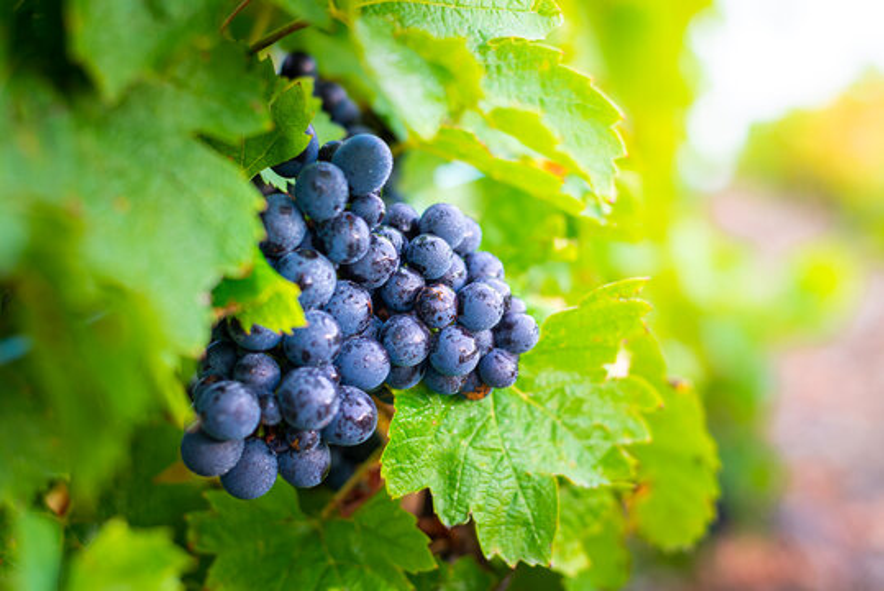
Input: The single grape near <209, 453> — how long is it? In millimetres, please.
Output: 14 mm
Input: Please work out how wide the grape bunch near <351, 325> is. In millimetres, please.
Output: 91 mm
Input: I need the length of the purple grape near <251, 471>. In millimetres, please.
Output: 15 mm
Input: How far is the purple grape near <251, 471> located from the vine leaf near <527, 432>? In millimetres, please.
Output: 84 mm
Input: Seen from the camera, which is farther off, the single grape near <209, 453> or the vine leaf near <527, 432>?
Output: the vine leaf
